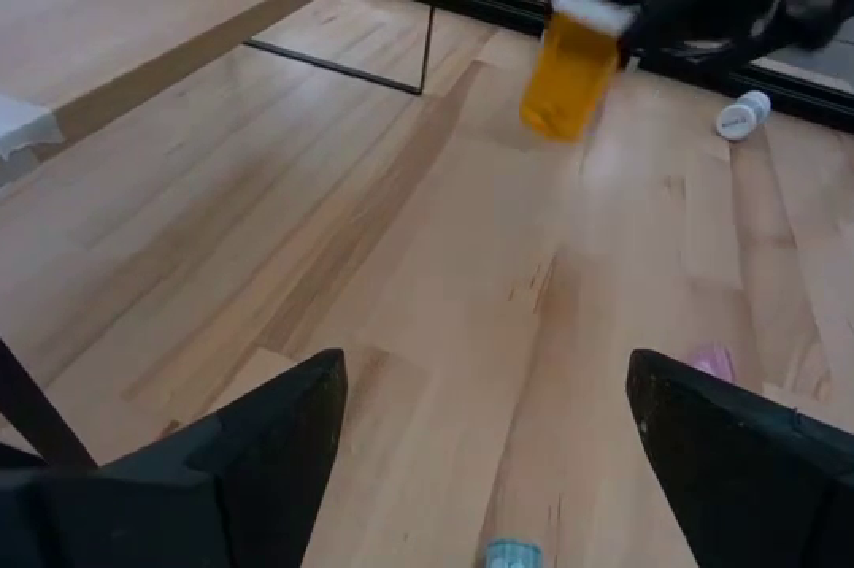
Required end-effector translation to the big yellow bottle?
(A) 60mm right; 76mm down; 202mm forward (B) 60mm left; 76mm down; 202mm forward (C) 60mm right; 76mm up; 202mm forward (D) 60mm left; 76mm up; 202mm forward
C
